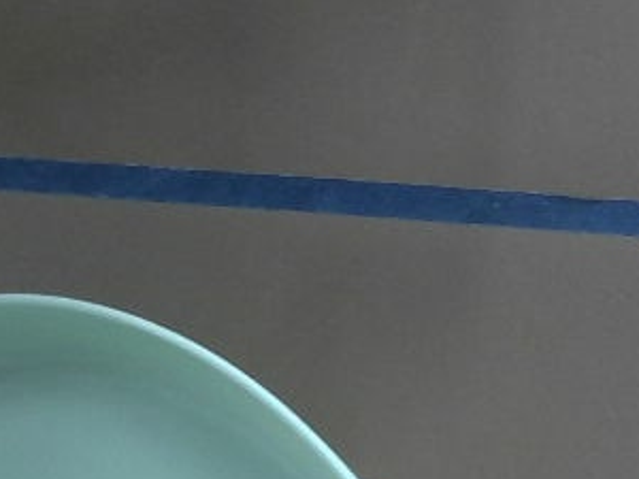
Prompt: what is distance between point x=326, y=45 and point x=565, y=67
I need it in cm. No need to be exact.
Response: 7 centimetres

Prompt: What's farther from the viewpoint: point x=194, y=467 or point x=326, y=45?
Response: Point x=326, y=45

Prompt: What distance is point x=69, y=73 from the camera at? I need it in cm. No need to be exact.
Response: 30 centimetres

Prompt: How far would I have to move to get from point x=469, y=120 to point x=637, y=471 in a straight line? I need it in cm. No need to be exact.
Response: 11 centimetres

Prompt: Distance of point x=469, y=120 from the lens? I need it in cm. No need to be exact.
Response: 28 centimetres

